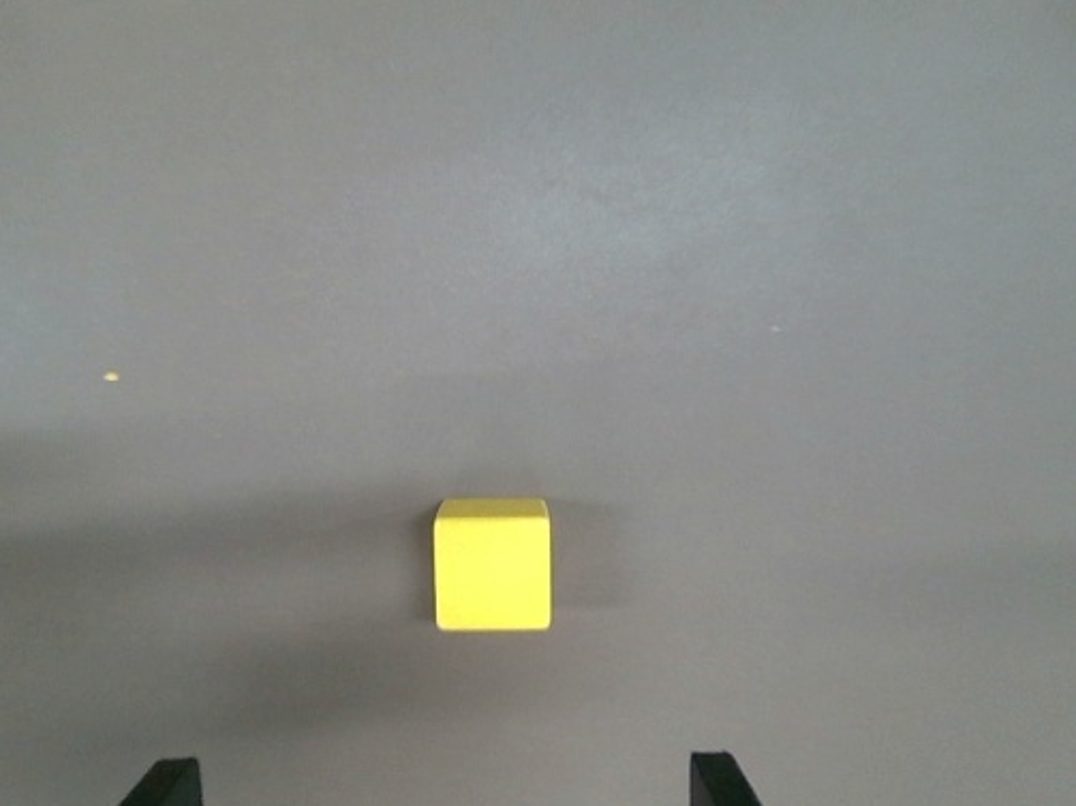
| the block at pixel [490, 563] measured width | 5.0 centimeters. |
